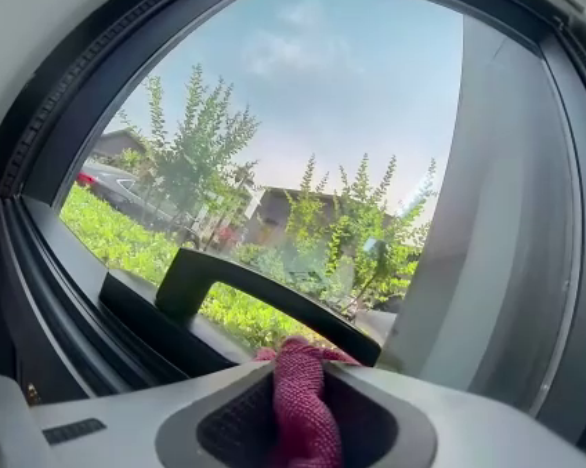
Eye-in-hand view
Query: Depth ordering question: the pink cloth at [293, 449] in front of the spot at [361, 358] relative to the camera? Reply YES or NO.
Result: YES
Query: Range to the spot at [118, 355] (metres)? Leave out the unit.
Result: 0.078
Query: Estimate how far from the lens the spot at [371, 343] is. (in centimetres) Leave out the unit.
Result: 8.8
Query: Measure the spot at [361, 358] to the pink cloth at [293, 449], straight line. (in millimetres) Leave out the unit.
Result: 53
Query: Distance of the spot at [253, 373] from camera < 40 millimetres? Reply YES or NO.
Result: NO
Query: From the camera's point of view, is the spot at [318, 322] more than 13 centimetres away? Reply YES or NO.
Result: NO
